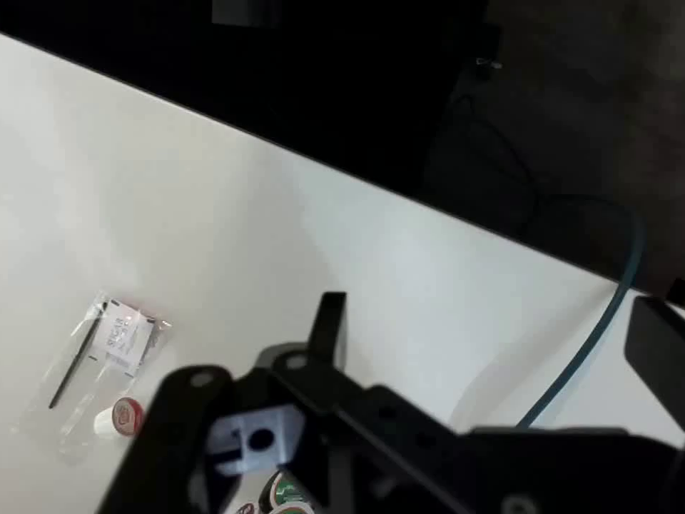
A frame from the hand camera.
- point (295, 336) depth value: 0.48 metres
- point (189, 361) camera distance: 0.49 metres
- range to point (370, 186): 0.45 metres
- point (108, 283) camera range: 0.48 metres
